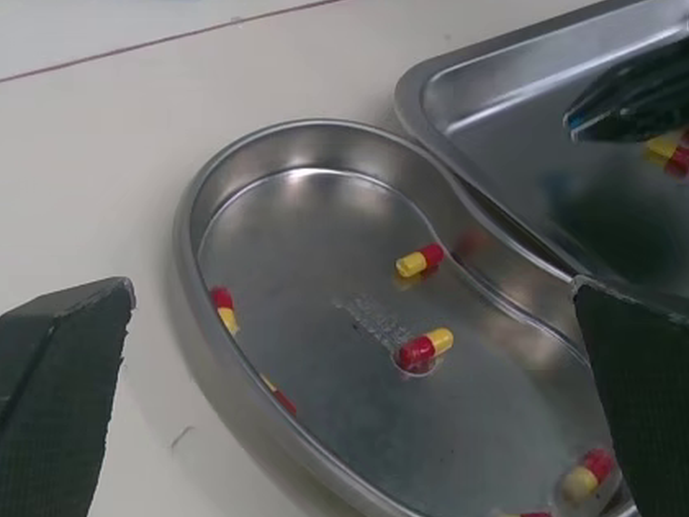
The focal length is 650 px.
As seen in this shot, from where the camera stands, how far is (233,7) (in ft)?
1.153

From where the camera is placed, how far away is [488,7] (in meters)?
0.396

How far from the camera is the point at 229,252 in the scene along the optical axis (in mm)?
232

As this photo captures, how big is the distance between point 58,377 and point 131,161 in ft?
0.651

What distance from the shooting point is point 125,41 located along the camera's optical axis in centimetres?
31.4

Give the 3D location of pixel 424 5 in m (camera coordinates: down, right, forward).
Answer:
(-0.152, 0.048, 0.385)

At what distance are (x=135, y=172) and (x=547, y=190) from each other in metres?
0.175

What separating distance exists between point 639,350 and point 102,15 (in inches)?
12.79

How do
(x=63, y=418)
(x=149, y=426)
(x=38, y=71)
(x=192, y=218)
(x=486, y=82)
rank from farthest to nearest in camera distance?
(x=486, y=82) → (x=38, y=71) → (x=192, y=218) → (x=149, y=426) → (x=63, y=418)

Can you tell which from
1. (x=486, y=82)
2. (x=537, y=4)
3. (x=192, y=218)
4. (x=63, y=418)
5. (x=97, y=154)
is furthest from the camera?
(x=537, y=4)

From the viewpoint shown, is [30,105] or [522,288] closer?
[522,288]

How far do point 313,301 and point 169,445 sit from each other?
0.072m

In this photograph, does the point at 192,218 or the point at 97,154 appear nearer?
the point at 192,218

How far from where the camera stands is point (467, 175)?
252 mm

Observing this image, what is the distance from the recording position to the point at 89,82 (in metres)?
0.287

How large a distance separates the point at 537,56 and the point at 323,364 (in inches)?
8.63

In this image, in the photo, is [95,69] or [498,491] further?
[95,69]

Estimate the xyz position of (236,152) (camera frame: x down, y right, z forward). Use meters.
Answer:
(-0.040, -0.041, 0.243)

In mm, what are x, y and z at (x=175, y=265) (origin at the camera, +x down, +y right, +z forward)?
(3, -59, 223)

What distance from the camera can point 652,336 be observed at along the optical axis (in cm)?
8.2

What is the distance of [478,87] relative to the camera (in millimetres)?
318

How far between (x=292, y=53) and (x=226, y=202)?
4.83 inches

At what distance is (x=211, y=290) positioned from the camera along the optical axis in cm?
21.5
